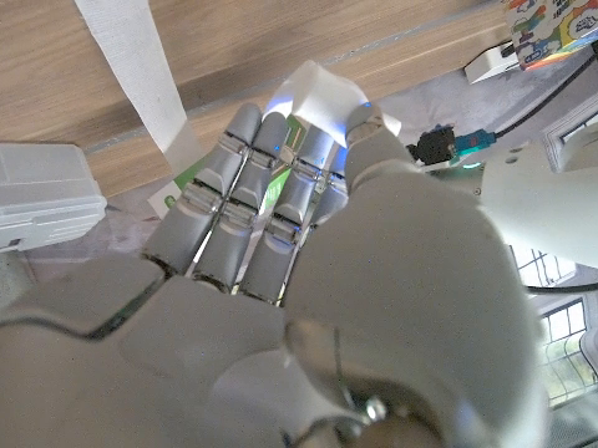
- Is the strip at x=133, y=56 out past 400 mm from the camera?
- no
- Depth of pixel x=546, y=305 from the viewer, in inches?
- The depth is 31.3 in.
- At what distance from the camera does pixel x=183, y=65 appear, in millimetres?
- Approximately 319 mm.
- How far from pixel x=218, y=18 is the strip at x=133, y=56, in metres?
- That's roughly 0.093 m.
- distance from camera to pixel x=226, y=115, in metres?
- About 0.481 m.
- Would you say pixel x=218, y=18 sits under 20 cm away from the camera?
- no
